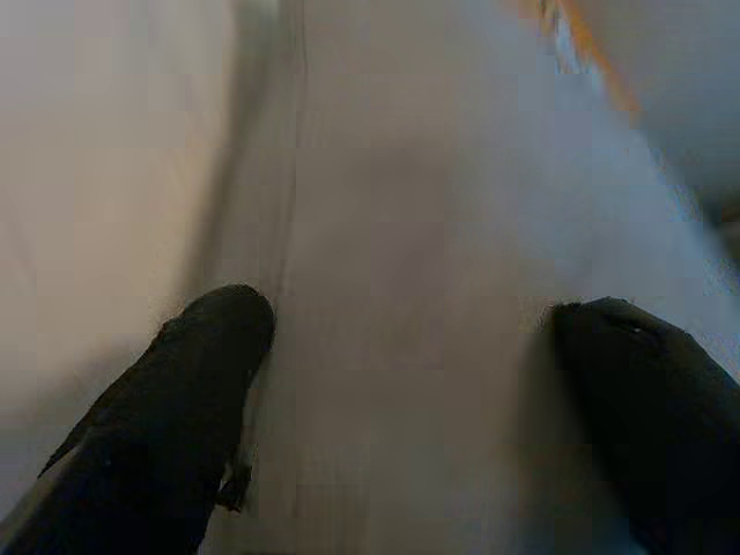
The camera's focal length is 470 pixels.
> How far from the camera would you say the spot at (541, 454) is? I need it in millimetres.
The spot at (541, 454) lies at roughly 83 millimetres from the camera.
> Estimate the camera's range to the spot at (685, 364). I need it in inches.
From the viewpoint of this photo, the spot at (685, 364) is 2.8 inches away.
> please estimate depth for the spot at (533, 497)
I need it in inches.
The estimated depth of the spot at (533, 497) from the camera is 3.1 inches.
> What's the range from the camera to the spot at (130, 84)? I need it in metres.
The distance between the lens and the spot at (130, 84) is 0.195 metres.
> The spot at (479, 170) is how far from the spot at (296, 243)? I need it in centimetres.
The direct distance between the spot at (296, 243) and the spot at (479, 170) works out to 5.0 centimetres.
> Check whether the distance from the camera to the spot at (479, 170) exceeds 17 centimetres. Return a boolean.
False
